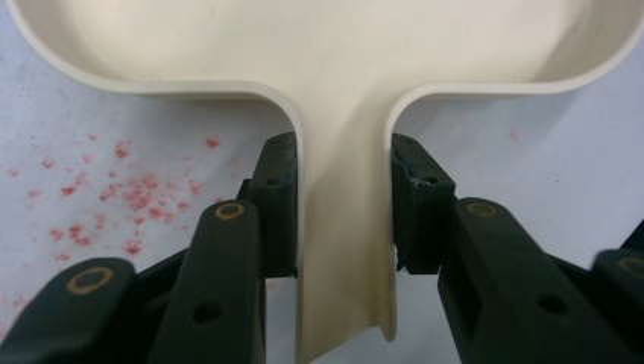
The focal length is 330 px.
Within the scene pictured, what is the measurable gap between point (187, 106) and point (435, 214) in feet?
0.300

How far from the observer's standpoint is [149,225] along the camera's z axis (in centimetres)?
12.2

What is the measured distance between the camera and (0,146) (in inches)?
4.54

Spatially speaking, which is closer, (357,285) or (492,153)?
(357,285)

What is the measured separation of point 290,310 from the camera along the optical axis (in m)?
0.129

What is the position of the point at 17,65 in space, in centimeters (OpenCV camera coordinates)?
(-10.4, -4.0, 11.2)

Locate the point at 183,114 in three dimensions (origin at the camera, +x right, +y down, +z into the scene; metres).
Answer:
(-0.049, -0.024, 0.117)

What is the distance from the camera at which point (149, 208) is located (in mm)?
121

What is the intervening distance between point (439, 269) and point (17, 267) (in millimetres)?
148

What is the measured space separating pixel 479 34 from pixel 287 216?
3.51 inches

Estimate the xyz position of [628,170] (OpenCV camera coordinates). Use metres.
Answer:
(0.120, -0.005, 0.129)

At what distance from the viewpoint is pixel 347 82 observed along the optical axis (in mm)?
102

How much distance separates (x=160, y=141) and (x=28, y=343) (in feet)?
0.293

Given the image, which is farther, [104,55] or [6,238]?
[6,238]

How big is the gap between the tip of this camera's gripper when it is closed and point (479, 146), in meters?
0.058

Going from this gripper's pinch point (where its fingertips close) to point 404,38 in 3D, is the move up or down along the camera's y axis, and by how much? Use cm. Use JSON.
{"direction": "up", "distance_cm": 4.1}

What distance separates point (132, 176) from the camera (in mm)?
119

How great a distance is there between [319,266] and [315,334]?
2.2 centimetres

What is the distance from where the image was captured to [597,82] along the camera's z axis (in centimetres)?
12.3

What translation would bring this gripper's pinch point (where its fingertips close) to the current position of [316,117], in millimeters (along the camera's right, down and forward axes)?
(-6, -15, -6)

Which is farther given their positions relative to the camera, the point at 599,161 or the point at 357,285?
the point at 599,161

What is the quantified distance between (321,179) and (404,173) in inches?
1.16

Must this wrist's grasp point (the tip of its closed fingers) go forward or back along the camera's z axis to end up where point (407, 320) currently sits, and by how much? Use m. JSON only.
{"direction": "forward", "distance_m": 0.025}

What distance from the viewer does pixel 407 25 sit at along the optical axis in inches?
4.06

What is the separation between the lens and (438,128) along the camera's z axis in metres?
0.122
